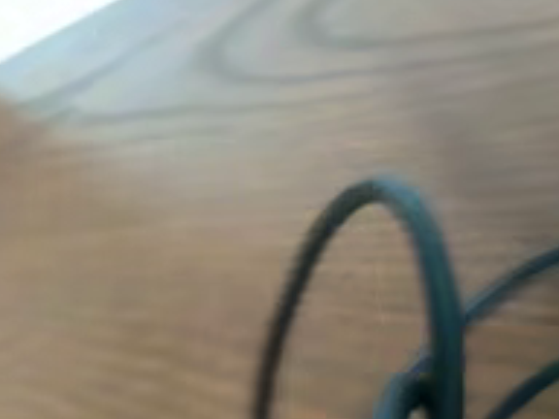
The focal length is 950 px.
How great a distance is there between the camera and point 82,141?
2.070ft

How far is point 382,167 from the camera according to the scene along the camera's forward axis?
363 millimetres

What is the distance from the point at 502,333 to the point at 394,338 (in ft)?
0.144

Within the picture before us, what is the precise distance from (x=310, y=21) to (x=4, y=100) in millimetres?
434

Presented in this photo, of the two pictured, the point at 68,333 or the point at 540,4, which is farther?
the point at 68,333

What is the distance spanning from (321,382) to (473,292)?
66mm

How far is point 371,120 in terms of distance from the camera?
0.384 m

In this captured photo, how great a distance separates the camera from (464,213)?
0.314 m

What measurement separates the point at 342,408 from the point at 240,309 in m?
0.089

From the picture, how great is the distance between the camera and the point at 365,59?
1.351ft

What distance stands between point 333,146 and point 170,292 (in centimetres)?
10.7

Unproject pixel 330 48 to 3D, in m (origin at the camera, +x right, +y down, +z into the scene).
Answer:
(0.024, -0.073, 0.441)

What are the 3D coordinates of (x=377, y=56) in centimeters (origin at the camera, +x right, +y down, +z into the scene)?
(4.2, -6.4, 40.7)

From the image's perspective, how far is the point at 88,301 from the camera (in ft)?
1.646

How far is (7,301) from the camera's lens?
58.9 centimetres

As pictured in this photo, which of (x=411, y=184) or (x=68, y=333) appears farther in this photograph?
(x=68, y=333)

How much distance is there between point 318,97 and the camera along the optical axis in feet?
1.399

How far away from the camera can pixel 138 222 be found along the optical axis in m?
0.503

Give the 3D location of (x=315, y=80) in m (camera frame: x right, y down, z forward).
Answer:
(0.018, -0.058, 0.437)

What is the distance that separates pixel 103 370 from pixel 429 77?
0.681 feet
